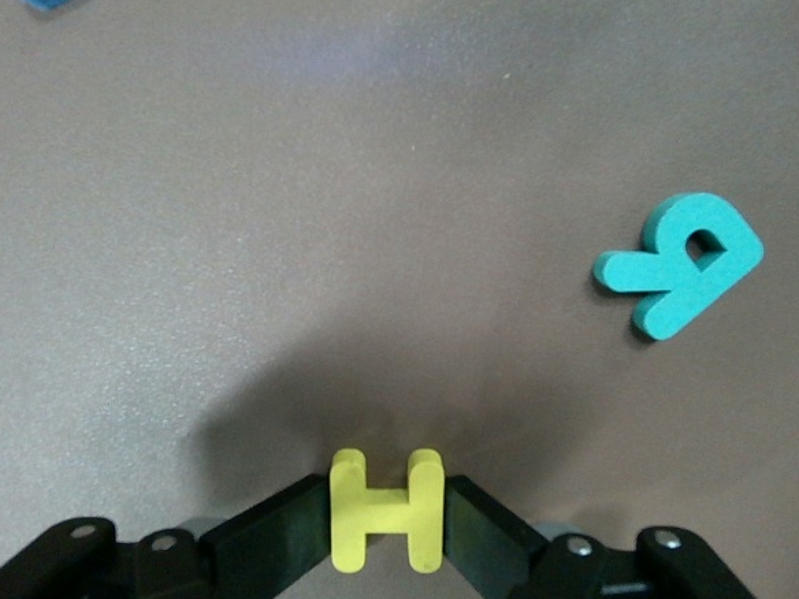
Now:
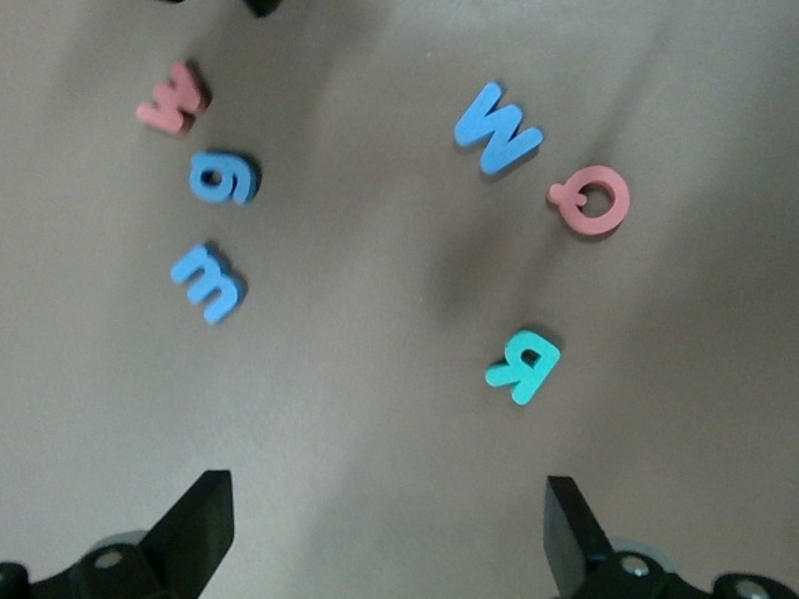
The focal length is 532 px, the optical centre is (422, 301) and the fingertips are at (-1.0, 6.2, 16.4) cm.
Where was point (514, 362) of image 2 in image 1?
[670, 251]
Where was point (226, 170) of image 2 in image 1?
out of view
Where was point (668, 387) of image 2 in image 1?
out of view
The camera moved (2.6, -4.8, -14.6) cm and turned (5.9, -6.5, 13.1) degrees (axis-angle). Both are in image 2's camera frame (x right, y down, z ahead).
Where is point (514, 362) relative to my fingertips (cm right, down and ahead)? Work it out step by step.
Match in image 1: (670, 251)
Lens distortion: small
Without the rotation = (670, 251) rotated by (-5.9, 6.5, -13.1) degrees = (732, 239)
Disparity in x = 732 − 514 = 218 px
Pixels from centre = 732 − 422 = 310 px
Depth = (focal length × move right − pixels from centre × move ahead) ÷ disparity = (532 × 2.6 − 310 × (-14.6)) ÷ 218 = (1383.2 − (-4526)) ÷ 218 = 5909.2 ÷ 218 = 27.1 cm
Right of the camera = (x − centre x) × depth ÷ focal length = (514 − 422) × 27.1 ÷ 532 = 4.7 cm
Down from the camera = (y − centre y) × depth ÷ focal length = (362 − 301) × 27.1 ÷ 532 = 3.1 cm
Offset = (right, down, depth) − fingertips = (4.7, 3.1, 27.1) − (-1.0, 6.2, 16.4) = (5.7, -3.1, 10.7) cm
Between the fingers? no
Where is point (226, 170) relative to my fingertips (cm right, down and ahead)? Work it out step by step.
Match in image 1: out of view, so can't triangulate
Depth ≈ 27.0 cm
Right of the camera = (x − centre x) × depth ÷ focal length = (226 − 422) × 27.0 ÷ 532 = -9.9 cm
Down from the camera = (y − centre y) × depth ÷ focal length = (170 − 301) × 27.0 ÷ 532 = -6.6 cm
Offset = (right, down, depth) − fingertips = (-9.9, -6.6, 27.0) − (-1.0, 6.2, 16.4) = (-8.9, -12.8, 10.6) cm
Between the fingers? no
